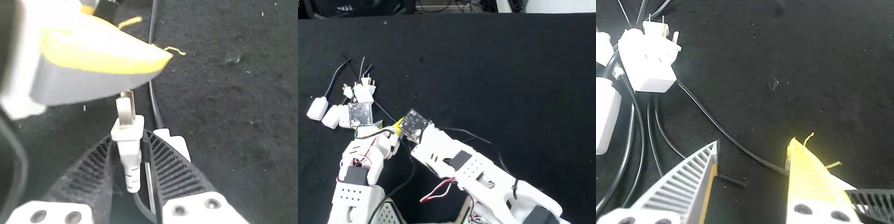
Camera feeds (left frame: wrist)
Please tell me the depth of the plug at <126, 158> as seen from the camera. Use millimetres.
It's 111 mm away.
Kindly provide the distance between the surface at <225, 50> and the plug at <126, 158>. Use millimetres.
Estimated: 136 mm.
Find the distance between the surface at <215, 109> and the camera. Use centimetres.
17.2 cm from the camera.
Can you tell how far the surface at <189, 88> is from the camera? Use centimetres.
Roughly 17.4 cm from the viewpoint.
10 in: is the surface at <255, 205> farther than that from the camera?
Nope
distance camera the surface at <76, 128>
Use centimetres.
Its depth is about 15.6 cm.
